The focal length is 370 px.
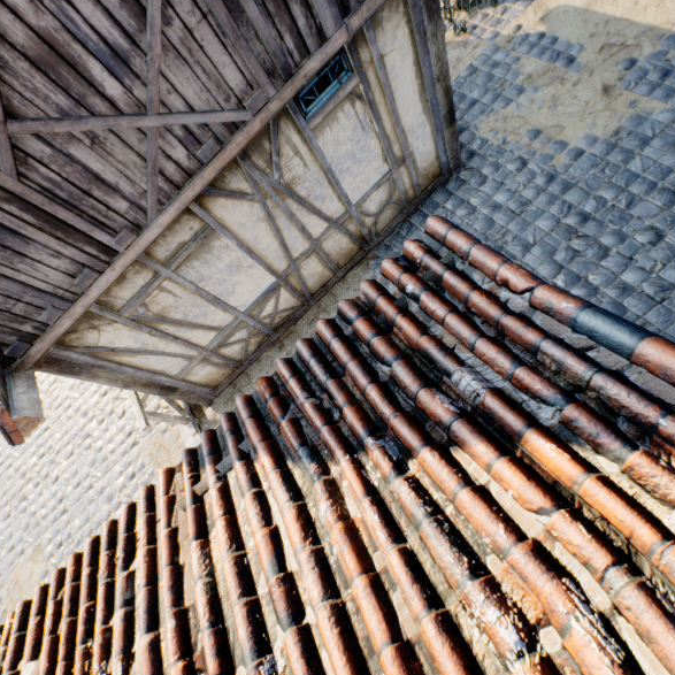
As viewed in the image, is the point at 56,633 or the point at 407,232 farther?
the point at 407,232

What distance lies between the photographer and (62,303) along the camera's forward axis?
3.40 metres

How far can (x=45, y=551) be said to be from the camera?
6.88 m

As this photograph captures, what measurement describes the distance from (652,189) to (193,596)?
251 inches

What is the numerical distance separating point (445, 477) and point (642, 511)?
0.58 metres

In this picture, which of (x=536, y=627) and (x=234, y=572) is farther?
(x=234, y=572)

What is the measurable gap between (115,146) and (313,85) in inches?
78.9

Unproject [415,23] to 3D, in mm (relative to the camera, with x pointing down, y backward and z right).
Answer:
(-3266, -3810, 810)

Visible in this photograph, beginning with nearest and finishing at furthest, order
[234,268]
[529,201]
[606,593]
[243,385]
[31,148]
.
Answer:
[606,593]
[31,148]
[234,268]
[529,201]
[243,385]

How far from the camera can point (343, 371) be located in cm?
209

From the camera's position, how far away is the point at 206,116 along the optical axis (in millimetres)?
3031

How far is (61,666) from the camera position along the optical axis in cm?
206

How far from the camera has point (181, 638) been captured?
1741 mm

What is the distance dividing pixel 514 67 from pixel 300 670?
799cm

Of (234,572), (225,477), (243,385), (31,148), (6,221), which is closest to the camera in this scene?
(234,572)

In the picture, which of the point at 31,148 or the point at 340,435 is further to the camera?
the point at 31,148

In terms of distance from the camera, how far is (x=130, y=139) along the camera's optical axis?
9.37 feet

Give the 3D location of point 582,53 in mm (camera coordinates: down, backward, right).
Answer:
(-4354, -5680, 3747)

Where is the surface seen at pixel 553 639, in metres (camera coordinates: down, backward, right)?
(0.87, -1.08, 0.62)

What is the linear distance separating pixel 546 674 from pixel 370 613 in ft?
1.79

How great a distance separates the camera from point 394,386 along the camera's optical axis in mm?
1838

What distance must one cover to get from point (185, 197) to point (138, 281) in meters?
1.23

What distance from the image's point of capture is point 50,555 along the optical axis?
268 inches
